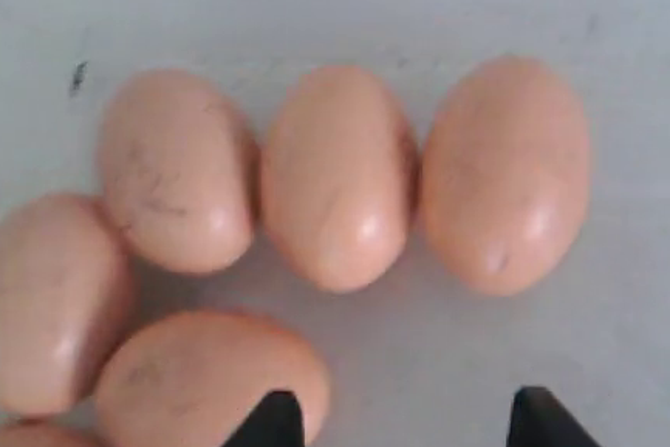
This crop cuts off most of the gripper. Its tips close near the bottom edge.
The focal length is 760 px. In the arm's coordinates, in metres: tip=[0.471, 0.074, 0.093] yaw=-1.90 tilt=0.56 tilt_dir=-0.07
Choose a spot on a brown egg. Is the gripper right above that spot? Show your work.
Brown egg: pixel (505, 183)
Where the gripper would land: (454, 417)
Offset right in the picture ~ 0.015 m
Offset up in the picture ~ 0.056 m
Picture right, in the arm's axes = (cos(yaw), sin(yaw)) = (cos(-1.90), sin(-1.90)) = (-0.323, -0.946)
Picture up, in the arm's axes = (-sin(yaw), cos(yaw)) = (0.946, -0.323)
Move = offset right * picture right + offset up * picture up = 0.015 * (-0.323, -0.946) + 0.056 * (0.946, -0.323) = (0.048, -0.032) m
Goal = tip + move = (0.471, 0.074) + (0.048, -0.032) = (0.519, 0.042) m
Distance to move = sqrt(0.048**2 + (-0.032)**2) = 0.058 m
Lined up (within 0.02 m)? 0.058 >= 0.02, so no
